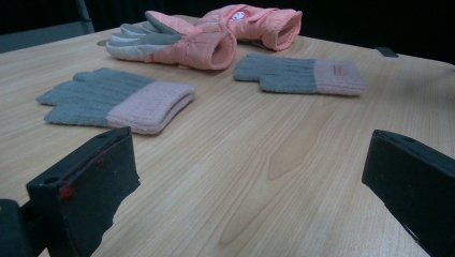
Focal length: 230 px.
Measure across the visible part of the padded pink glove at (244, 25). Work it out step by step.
True size ≈ 18.7 cm
Opposite edges: (198, 20), (298, 31)
Size in pixels = √((298 - 198)² + (31 - 20)²) = 101 px
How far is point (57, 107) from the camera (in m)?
0.23
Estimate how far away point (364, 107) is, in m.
0.25
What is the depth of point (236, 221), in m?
0.14
